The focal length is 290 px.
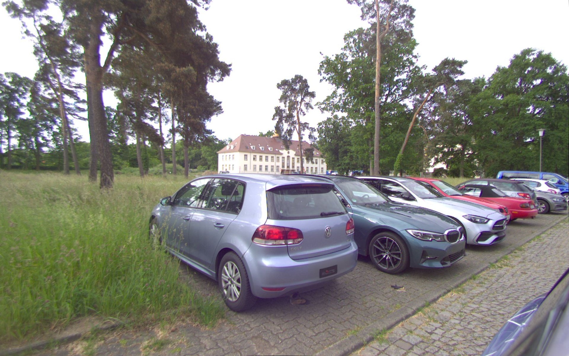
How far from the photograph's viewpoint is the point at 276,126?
2355 inches

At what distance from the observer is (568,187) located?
18.2 meters

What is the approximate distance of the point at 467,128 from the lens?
5593 centimetres

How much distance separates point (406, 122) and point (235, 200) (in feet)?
178

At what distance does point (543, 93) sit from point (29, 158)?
11801 cm

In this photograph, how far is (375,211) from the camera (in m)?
4.94

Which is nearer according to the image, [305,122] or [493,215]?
[493,215]

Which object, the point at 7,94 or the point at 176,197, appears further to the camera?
the point at 7,94

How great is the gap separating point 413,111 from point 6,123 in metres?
94.1

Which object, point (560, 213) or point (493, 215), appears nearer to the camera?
point (493, 215)

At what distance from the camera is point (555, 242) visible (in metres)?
7.01

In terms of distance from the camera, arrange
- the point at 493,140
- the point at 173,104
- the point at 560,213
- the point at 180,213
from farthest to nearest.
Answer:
1. the point at 493,140
2. the point at 560,213
3. the point at 173,104
4. the point at 180,213

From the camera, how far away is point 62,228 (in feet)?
13.2

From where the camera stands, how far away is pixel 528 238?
286 inches

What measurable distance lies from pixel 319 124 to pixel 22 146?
79.0 m

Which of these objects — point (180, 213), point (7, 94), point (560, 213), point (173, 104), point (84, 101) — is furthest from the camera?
point (7, 94)

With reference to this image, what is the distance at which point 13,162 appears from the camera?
7549 centimetres

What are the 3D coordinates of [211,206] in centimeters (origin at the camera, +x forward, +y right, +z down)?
(390, -92, 41)

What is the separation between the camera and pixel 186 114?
8.23m

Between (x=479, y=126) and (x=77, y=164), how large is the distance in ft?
247

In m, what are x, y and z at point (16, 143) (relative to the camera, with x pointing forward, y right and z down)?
(79.72, -71.62, -8.13)

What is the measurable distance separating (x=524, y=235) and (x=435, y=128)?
4474 centimetres

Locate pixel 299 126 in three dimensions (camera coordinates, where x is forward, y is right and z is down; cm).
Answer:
(6125, 397, -954)
